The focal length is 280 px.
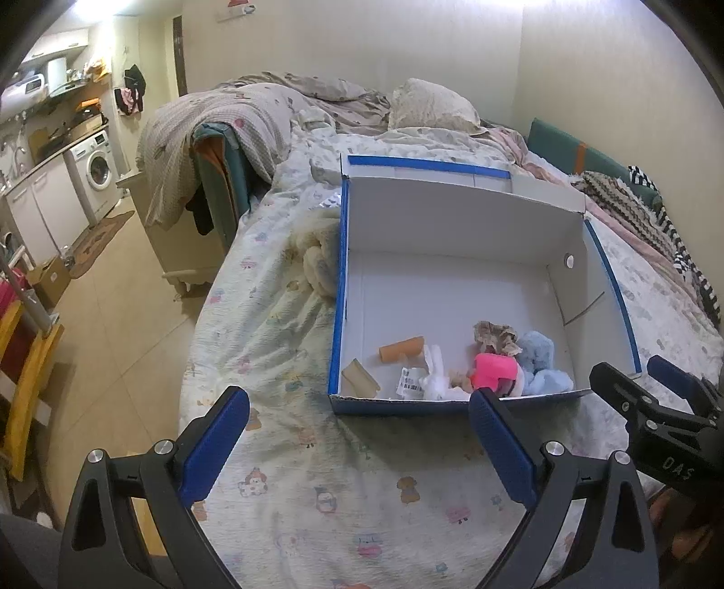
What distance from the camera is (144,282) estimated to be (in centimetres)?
110.6

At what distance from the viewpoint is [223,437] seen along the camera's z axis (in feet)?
0.270

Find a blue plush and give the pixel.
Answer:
(538,362)

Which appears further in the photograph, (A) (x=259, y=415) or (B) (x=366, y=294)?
(B) (x=366, y=294)

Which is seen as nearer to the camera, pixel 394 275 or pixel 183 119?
pixel 394 275

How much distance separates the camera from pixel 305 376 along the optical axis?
0.973 ft

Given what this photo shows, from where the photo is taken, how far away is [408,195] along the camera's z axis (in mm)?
296

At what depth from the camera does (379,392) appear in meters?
0.291

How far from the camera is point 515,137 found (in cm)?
94.3

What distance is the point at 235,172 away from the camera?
0.475 meters

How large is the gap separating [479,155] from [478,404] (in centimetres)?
106.4

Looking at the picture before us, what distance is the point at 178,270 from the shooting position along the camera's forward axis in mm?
910

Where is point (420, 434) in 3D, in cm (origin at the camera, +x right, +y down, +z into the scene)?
(6.3, 13.0, 26.2)

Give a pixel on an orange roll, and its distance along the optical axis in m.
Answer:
[401, 349], 0.302 m

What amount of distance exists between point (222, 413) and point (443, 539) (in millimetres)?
236

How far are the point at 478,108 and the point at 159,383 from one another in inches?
91.37

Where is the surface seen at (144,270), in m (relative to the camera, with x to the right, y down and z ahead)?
(-1.144, -0.202, 1.157)

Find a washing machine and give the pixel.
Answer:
(97, 167)

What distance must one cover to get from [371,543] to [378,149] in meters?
0.971

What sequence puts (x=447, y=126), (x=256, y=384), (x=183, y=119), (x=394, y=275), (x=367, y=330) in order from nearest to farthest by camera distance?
1. (x=256, y=384)
2. (x=367, y=330)
3. (x=394, y=275)
4. (x=183, y=119)
5. (x=447, y=126)
